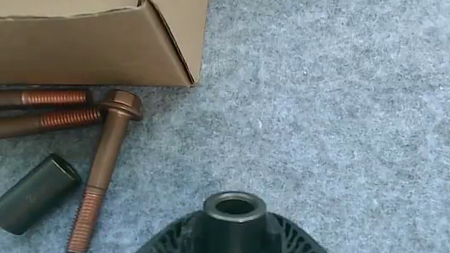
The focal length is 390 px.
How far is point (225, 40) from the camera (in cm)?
19.4
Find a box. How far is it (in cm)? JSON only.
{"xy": [91, 16], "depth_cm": 13.1}
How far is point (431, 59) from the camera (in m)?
0.185
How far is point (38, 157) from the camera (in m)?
0.180
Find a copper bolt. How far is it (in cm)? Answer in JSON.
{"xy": [123, 106], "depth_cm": 17.3}
